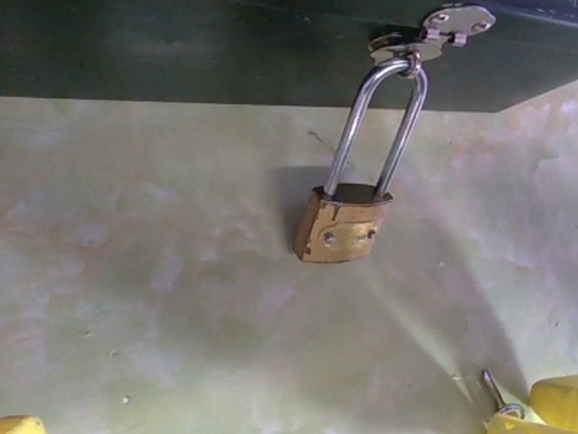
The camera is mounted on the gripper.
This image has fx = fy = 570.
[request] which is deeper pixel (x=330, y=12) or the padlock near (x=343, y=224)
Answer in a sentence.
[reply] It's the padlock near (x=343, y=224).
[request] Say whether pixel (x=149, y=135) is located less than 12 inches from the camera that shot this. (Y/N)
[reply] Y.
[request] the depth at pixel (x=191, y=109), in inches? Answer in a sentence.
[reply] It's 7.5 inches away.
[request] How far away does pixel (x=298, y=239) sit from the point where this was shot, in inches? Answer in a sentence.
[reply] That's 7.7 inches.
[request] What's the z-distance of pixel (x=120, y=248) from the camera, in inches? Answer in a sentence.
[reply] It's 6.8 inches away.
